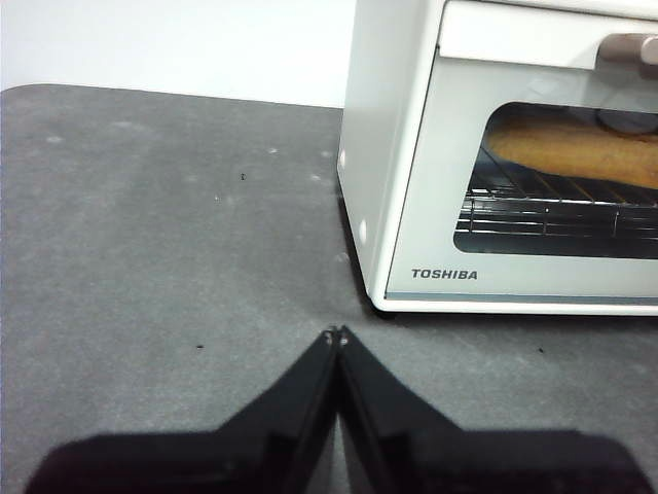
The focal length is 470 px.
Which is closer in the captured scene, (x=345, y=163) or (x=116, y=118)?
(x=345, y=163)

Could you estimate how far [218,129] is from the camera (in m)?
0.58

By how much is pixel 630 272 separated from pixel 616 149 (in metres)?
0.09

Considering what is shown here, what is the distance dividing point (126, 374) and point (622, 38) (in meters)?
0.29

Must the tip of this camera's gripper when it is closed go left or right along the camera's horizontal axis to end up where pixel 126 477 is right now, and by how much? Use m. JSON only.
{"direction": "left", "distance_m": 0.024}

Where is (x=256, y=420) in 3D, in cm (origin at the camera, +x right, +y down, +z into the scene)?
(-1.4, 3.0, 8.1)

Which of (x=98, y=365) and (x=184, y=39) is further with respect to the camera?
(x=184, y=39)

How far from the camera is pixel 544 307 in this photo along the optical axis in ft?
0.96

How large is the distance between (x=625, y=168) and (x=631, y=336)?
13.7 centimetres

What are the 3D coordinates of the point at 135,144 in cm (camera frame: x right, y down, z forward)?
(-21.9, -11.2, 50.9)

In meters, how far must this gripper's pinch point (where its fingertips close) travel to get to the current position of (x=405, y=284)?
0.16

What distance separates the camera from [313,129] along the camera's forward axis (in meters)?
0.61

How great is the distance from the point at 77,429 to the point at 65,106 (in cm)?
49.9

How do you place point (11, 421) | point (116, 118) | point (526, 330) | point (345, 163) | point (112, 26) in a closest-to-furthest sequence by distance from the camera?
point (11, 421) < point (526, 330) < point (345, 163) < point (116, 118) < point (112, 26)

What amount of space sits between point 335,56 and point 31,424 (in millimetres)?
593

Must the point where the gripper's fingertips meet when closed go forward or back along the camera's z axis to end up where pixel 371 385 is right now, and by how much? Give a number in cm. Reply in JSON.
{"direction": "back", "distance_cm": 3.0}

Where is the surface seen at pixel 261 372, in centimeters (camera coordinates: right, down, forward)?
(-4.2, 7.0, 26.3)

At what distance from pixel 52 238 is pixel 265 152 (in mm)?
247

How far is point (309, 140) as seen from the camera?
579 millimetres

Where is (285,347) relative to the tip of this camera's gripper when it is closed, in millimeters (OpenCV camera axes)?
(-32, 30, 157)

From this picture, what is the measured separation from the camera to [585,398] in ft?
0.90

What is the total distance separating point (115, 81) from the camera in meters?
0.66

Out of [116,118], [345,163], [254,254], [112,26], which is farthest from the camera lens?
[112,26]

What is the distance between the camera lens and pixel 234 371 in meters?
0.26

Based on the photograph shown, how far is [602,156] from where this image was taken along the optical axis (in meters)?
0.25

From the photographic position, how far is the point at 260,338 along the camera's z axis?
11.19 inches

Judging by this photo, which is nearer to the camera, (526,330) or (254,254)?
(526,330)
